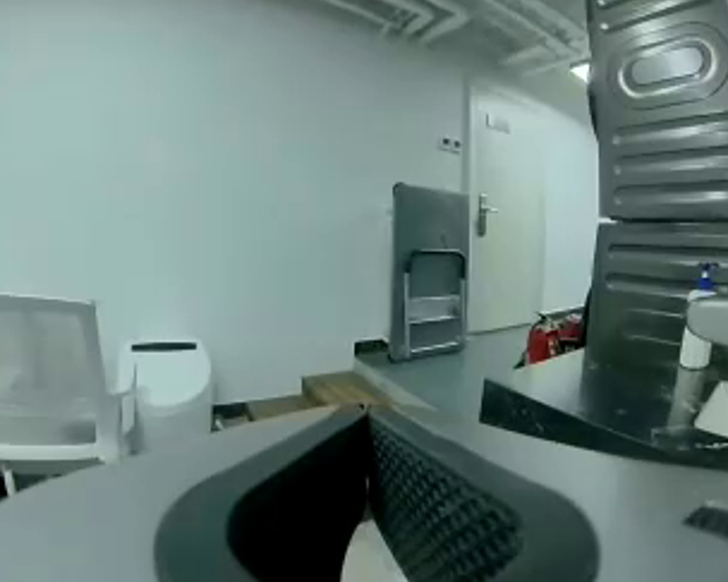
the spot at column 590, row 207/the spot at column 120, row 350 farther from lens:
spot at column 590, row 207
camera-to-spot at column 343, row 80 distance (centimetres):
204
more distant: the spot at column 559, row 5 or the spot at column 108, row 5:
spot at column 559, row 5
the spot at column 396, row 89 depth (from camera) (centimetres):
225
